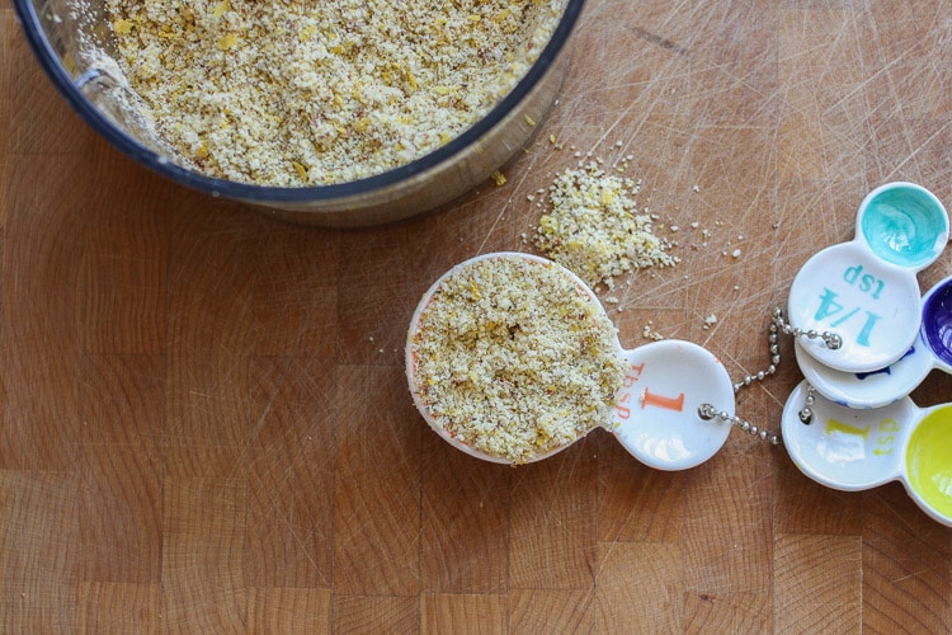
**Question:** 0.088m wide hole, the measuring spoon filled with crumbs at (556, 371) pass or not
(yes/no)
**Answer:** Yes

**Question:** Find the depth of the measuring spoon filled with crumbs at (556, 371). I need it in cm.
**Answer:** Its depth is about 30.1cm.

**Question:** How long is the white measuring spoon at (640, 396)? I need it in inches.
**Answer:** I'd guess 3.0in.

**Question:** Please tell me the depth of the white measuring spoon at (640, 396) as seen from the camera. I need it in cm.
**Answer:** 31.2cm, roughly.

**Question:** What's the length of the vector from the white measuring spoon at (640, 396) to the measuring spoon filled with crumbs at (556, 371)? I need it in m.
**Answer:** They're about 0.024m apart.

